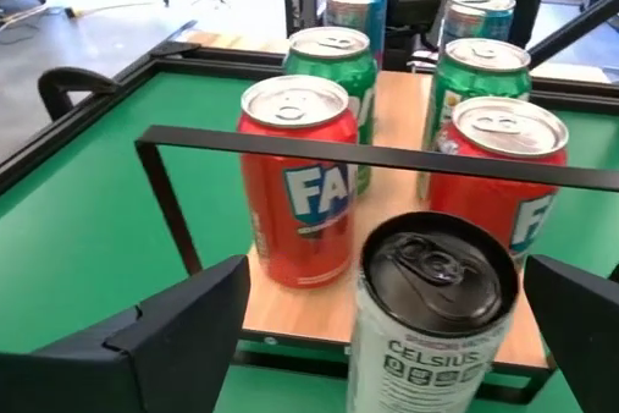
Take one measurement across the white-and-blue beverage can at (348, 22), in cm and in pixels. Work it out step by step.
True size ≈ 5.3 cm
Endpoints: (323, 20), (385, 26)
Apparent size = √((385 − 323)² + (26 − 20)²) = 62 px
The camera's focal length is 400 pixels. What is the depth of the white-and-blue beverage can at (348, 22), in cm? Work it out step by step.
Distance from the camera = focal length × true size ÷ apparent size = 400 × 5.3 ÷ 62 = 34.2 cm
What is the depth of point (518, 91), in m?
0.241
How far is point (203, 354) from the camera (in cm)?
8.0
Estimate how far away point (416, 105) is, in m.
0.490
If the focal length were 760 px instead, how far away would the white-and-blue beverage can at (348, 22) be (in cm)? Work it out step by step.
Distance from the camera = focal length × true size ÷ apparent size = 760 × 5.3 ÷ 62 = 65.0 cm
